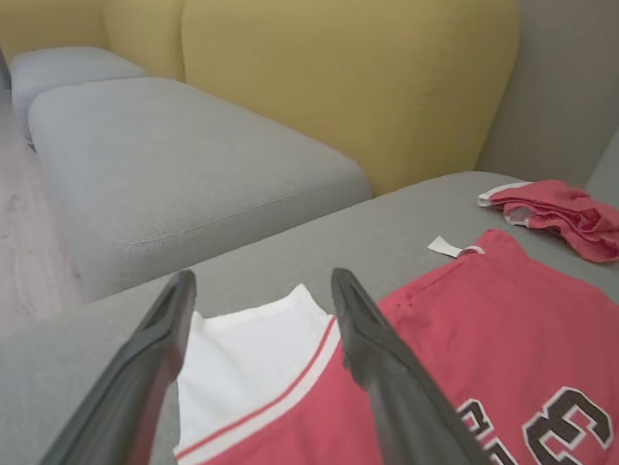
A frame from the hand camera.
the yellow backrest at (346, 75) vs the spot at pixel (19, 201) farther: The spot at pixel (19, 201).
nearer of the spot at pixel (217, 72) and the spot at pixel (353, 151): The spot at pixel (353, 151).
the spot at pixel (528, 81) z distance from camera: 80 cm.
